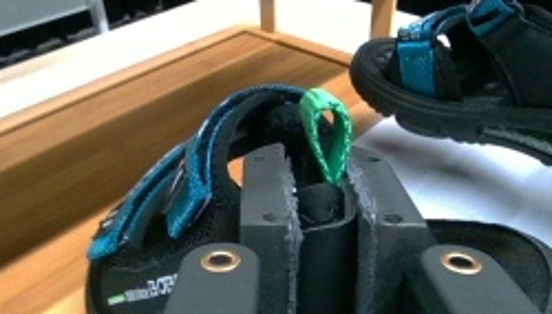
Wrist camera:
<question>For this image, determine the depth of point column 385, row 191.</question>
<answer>9.0 centimetres</answer>
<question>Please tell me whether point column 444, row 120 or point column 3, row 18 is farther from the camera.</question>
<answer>point column 3, row 18</answer>
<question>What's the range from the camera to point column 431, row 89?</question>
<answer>26.5 centimetres</answer>
